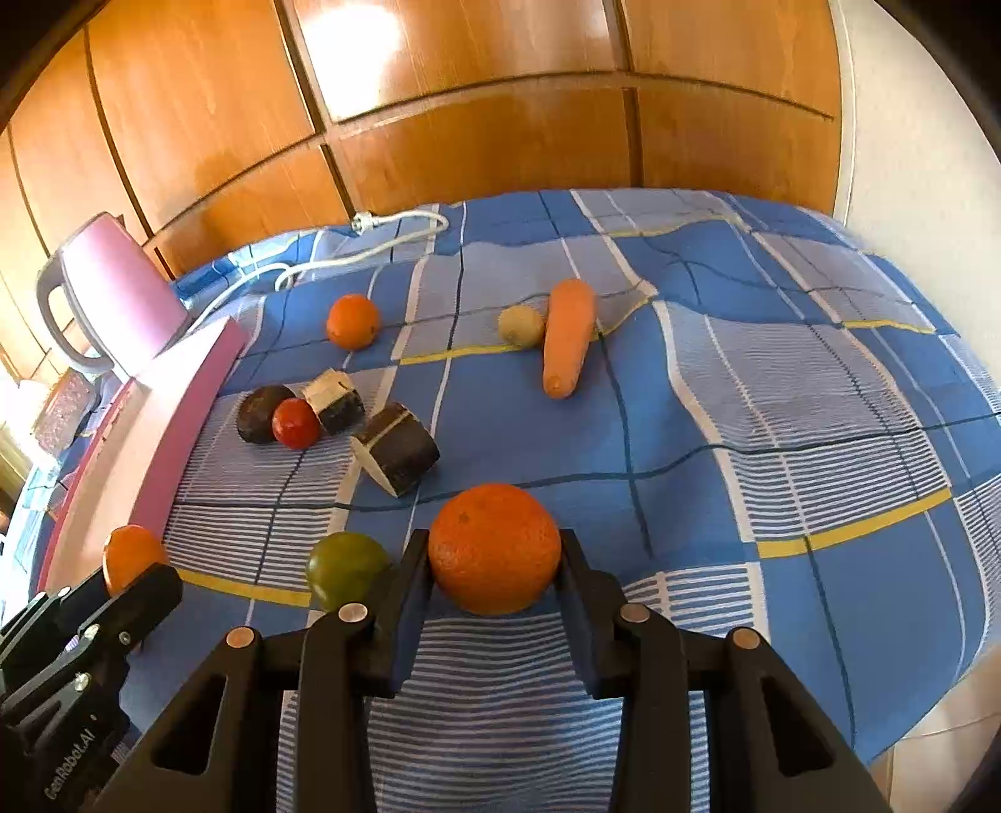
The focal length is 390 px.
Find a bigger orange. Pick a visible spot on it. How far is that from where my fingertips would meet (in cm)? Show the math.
Where the fingertips would meet: pixel (495, 542), depth ≈ 12.9 cm
Bigger orange: pixel (495, 540), depth ≈ 9.5 cm
Forward = object depth - fingertip depth = 9.5 - 12.9 = -3.4 cm
Right of the fingertips ≈ 0.0 cm
Down from the fingertips ≈ -1.0 cm
Total distance = √(forward² + right² + down²) = √((-3.4)² + 0.0² + (-1.0)²) = 3.5 cm
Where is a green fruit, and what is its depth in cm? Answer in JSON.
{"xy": [345, 563], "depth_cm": 12.0}
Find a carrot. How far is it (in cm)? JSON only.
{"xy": [571, 300], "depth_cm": 20.7}
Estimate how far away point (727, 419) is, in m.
0.16
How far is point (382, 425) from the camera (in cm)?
15.2
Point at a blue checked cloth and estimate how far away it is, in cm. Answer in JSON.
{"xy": [773, 447], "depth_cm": 14.1}
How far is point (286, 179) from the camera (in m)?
0.39
